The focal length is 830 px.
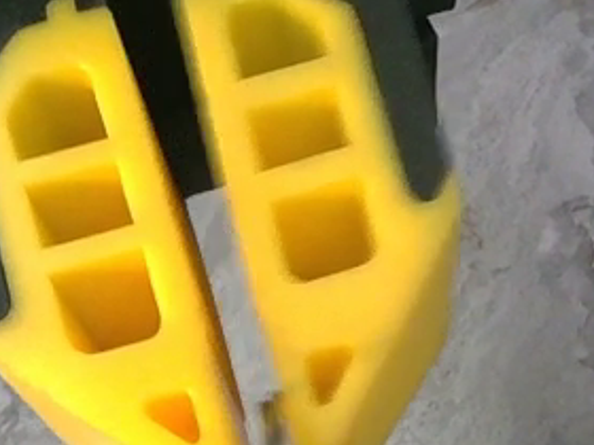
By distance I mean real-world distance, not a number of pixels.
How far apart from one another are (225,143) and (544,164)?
1.147ft

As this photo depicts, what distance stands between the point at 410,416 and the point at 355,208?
9.26 inches

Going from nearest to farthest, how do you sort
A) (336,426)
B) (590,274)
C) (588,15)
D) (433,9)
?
(336,426)
(433,9)
(590,274)
(588,15)

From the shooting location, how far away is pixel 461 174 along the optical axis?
1.351ft

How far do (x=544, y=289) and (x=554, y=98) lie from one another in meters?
0.14

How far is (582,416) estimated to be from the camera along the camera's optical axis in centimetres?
31.5

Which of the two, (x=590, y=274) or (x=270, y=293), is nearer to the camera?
(x=270, y=293)

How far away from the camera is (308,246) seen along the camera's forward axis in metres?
0.10

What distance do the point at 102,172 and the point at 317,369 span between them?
1.31 inches

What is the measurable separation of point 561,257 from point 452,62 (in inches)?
6.06

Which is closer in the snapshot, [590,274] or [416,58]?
[416,58]

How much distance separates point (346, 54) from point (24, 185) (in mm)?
40

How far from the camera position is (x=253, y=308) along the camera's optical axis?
0.35 metres

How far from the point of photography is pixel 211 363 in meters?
0.09

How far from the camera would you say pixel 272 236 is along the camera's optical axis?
0.09 m

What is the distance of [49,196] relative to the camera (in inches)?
3.76

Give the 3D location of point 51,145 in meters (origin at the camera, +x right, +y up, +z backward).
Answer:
(-0.031, 0.010, -0.104)

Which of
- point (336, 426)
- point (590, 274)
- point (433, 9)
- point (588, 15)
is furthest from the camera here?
point (588, 15)

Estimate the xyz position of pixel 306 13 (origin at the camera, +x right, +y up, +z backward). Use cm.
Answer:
(0.1, 2.5, -10.1)

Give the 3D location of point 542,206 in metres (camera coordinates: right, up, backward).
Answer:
(0.116, 0.007, -0.395)

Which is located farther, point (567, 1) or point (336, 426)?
point (567, 1)

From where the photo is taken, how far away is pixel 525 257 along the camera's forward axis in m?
0.37

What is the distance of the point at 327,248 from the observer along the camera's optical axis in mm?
99
